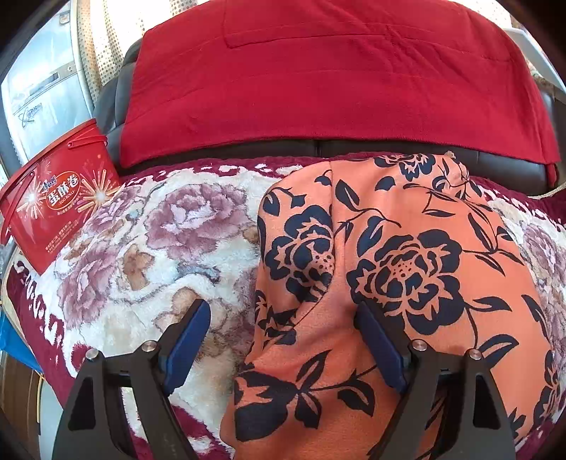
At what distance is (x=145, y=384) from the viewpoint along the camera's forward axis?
0.160ft

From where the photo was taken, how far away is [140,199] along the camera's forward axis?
297 millimetres

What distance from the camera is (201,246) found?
219mm

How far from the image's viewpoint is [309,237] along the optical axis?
12.7 cm

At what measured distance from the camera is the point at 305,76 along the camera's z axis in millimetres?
320

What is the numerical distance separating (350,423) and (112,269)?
265 millimetres

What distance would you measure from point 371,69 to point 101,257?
54.0 centimetres

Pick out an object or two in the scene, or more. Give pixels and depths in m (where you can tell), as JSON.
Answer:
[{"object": "floral plush blanket", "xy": [169, 241], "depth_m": 0.222}, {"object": "red cloth", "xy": [325, 78], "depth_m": 0.313}, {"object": "red egg-roll tub", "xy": [53, 208]}]

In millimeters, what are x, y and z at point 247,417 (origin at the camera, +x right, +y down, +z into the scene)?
(-14, 68, 64)

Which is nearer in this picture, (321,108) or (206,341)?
(206,341)

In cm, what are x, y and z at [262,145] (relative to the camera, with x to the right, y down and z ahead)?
(-3.8, -18.6, 38.0)

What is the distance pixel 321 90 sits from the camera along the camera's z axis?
0.321 meters

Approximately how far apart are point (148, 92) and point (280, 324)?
0.644 meters

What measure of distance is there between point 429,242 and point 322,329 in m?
0.081

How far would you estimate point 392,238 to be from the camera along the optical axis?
0.125 m

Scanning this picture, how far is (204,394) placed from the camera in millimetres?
125

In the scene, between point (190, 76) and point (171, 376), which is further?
point (190, 76)

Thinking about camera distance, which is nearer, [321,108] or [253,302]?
[253,302]
